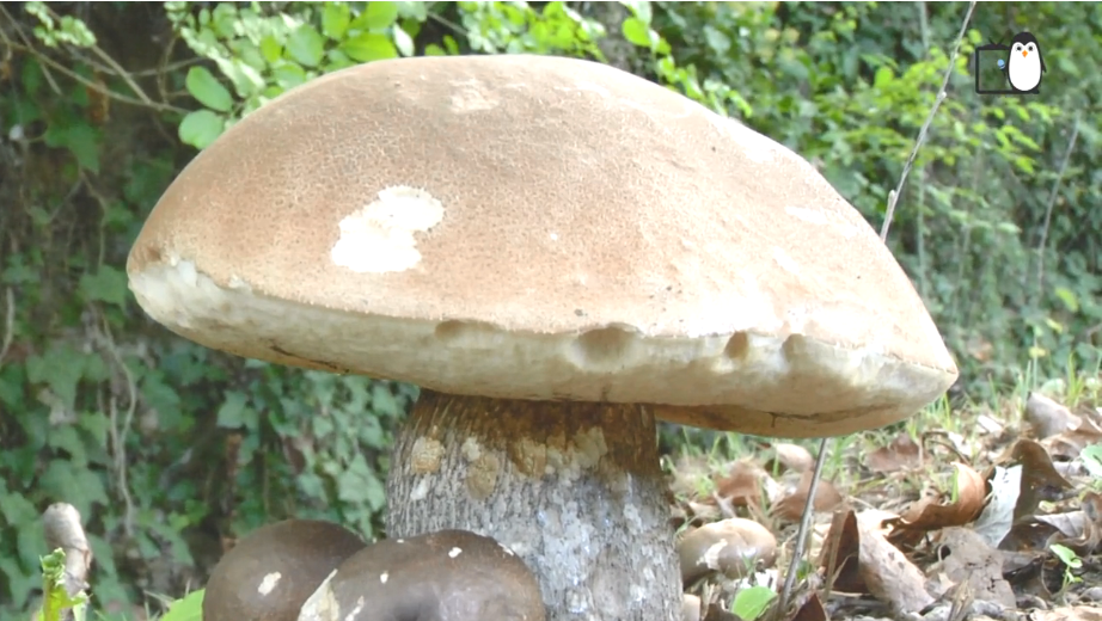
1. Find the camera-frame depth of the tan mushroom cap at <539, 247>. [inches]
Somewhere near 11.5 inches.
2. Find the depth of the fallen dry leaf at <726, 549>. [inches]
Somewhere near 16.9 inches.
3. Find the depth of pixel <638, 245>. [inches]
Somewhere near 11.6 inches.
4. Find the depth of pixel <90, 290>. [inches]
Somewhere near 24.3 inches.
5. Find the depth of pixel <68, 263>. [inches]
Somewhere near 24.5 inches.
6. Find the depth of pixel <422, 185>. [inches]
Somewhere near 11.9 inches.
